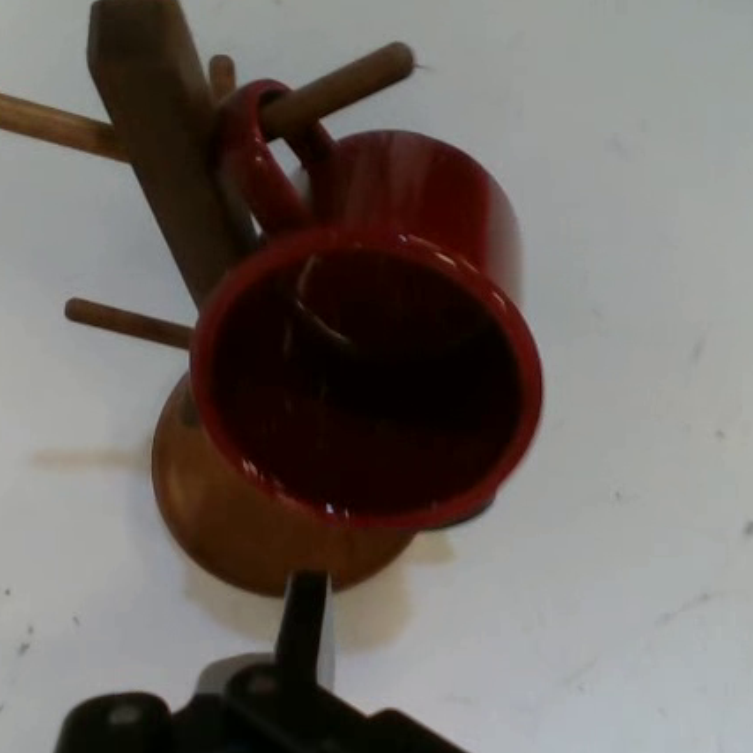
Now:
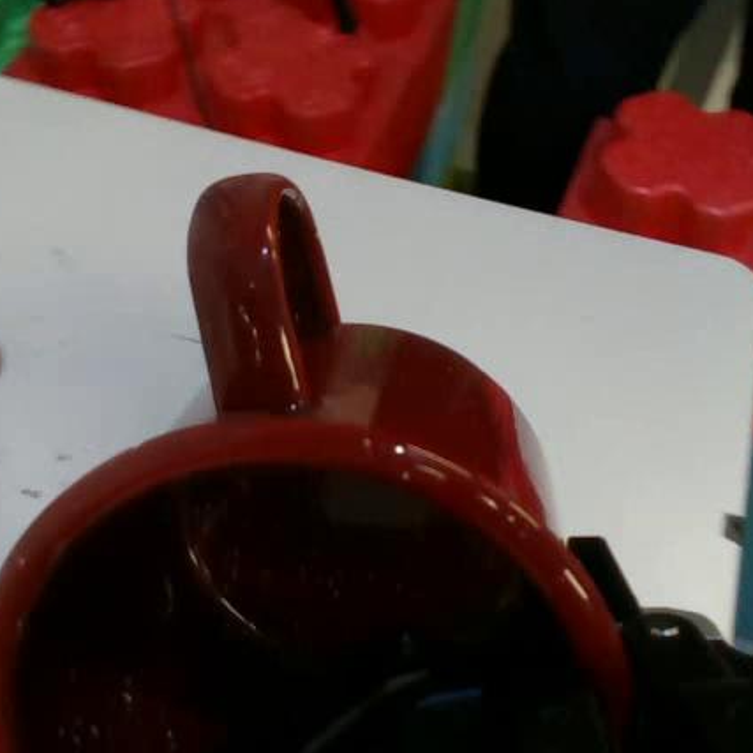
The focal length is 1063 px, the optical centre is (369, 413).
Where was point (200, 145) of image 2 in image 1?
out of view
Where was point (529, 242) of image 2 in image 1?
out of view
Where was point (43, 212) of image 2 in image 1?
out of view
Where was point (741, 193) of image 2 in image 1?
out of view
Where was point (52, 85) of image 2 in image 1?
out of view
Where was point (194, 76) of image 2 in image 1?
out of view
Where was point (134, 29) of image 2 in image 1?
out of view
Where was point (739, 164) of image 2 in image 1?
out of view
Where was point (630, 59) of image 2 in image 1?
out of view
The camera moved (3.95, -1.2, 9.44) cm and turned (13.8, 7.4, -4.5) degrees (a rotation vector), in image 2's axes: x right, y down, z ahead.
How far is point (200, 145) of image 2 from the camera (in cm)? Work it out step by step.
In image 1: out of view, so can't triangulate
Depth by eye ≈ 65.6 cm
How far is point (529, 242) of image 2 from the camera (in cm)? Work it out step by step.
In image 1: out of view, so can't triangulate
Depth by eye ≈ 63.8 cm
